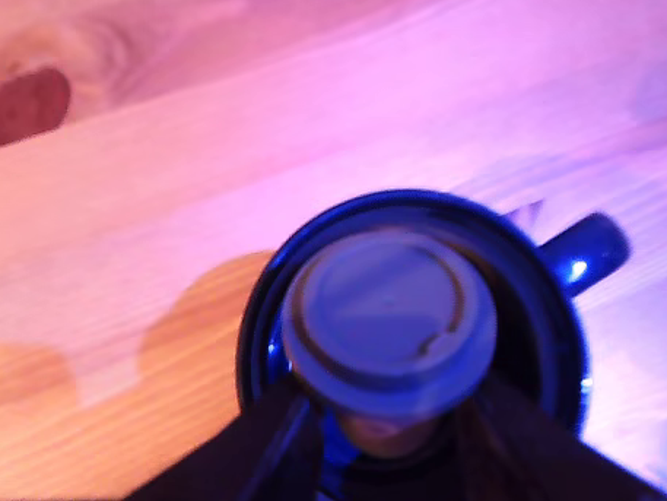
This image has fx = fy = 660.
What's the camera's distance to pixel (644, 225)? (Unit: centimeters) I'd say 26.0 centimeters.
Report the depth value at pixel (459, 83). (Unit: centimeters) About 27.0 centimeters.
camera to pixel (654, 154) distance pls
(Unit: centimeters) 26.7 centimeters from the camera.
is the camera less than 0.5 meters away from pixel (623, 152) yes
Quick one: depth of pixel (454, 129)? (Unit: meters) 0.266 meters.
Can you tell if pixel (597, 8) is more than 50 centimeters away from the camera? no
